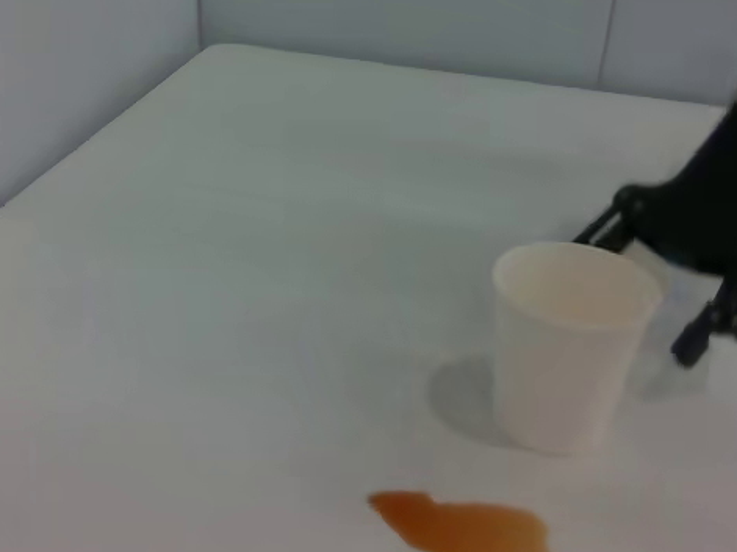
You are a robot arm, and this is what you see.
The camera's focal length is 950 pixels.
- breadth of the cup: 6 centimeters
